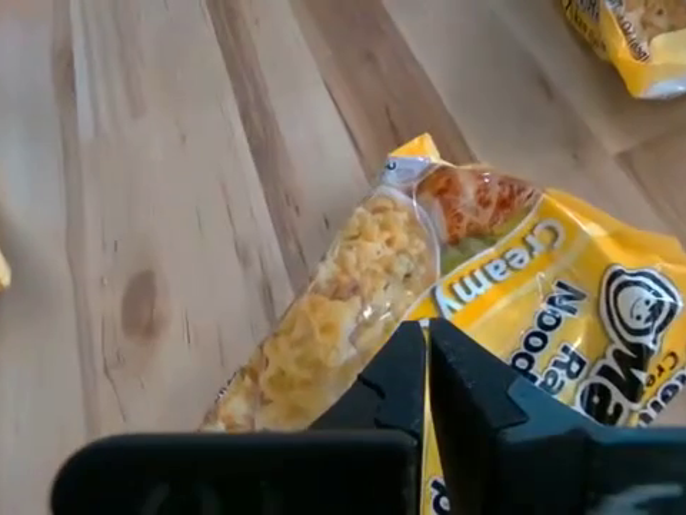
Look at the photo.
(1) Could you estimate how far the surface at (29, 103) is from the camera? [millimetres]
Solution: 285 mm
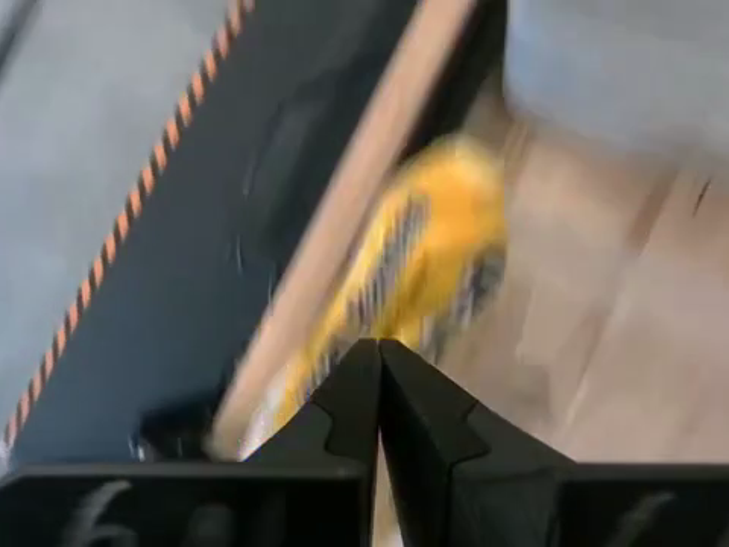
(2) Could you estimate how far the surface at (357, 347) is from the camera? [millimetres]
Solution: 100 mm
